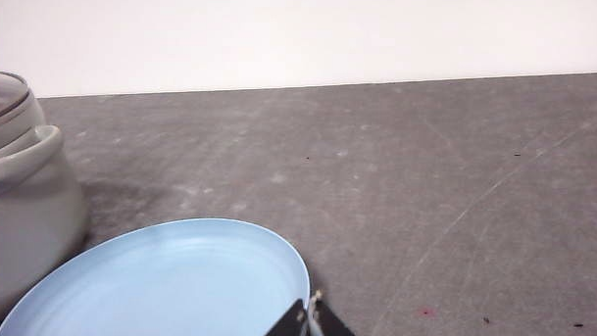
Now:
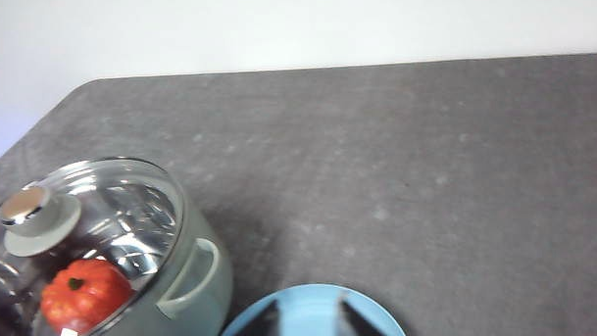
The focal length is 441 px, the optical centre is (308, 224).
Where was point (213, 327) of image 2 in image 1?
[41, 254]
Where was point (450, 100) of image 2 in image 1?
[351, 106]
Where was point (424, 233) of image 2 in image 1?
[324, 189]
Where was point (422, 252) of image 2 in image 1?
[320, 202]
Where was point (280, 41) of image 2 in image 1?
[187, 61]
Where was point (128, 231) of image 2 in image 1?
out of view
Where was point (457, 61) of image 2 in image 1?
[358, 85]
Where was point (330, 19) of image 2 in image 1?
[238, 39]
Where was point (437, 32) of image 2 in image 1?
[339, 57]
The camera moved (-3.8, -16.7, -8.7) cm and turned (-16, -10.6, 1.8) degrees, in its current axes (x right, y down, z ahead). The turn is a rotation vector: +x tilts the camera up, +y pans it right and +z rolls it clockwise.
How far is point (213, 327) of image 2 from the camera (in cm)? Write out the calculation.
Match in image 1: (41, 254)
Lens distortion: small
Without the rotation = (41, 254) rotated by (16, 10.6, -1.8) degrees = (138, 139)
Disparity in y = 139 − 327 = -188 px
Pixels from centre = 139 − 224 = -85 px
Depth = (focal length × move down − pixels from centre × move ahead) ÷ disparity = (441 × (-16.7) − (-85) × (-8.7)) ÷ (-188) = (-7364.7 − 739.5) ÷ (-188) = -8104.2 ÷ (-188) = 43.1 cm
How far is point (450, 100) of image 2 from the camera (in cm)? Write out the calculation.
Match in image 1: (351, 106)
Lens distortion: small
Without the rotation = (351, 106) rotated by (16, 10.6, -1.8) degrees = (441, -52)
Disparity in y = -52 − 100 = -152 px
Pixels from centre = -52 − 224 = -276 px
Depth = (focal length × move down − pixels from centre × move ahead) ÷ disparity = (441 × (-16.7) − (-276) × (-8.7)) ÷ (-152) = (-7364.7 − 2401.2) ÷ (-152) = -9765.9 ÷ (-152) = 64.2 cm
